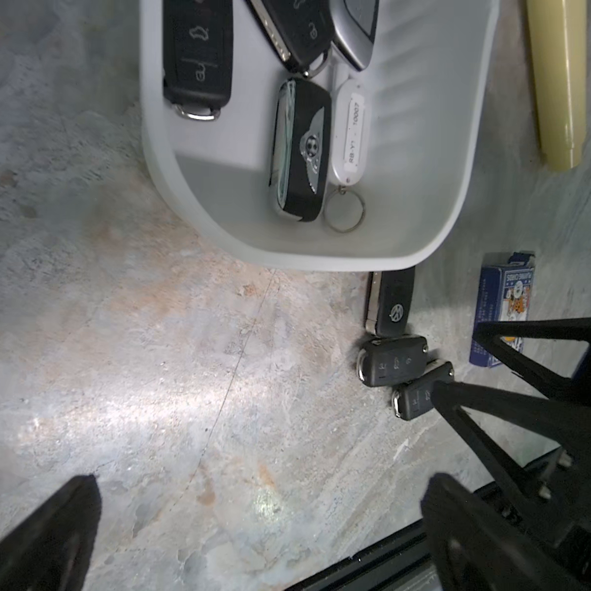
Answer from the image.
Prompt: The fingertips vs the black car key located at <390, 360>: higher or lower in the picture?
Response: lower

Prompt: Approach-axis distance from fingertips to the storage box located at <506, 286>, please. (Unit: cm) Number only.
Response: 20.8

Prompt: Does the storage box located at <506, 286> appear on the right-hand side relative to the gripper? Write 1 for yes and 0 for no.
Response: 1

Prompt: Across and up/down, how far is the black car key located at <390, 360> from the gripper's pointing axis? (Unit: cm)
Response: right 9.6 and down 5.8

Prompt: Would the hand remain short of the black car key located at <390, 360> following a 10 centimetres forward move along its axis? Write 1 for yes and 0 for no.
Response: 1

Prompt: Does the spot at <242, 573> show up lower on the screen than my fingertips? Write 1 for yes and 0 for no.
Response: 1

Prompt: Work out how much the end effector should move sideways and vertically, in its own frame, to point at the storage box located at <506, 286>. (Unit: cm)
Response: right 22.3 and down 3.6

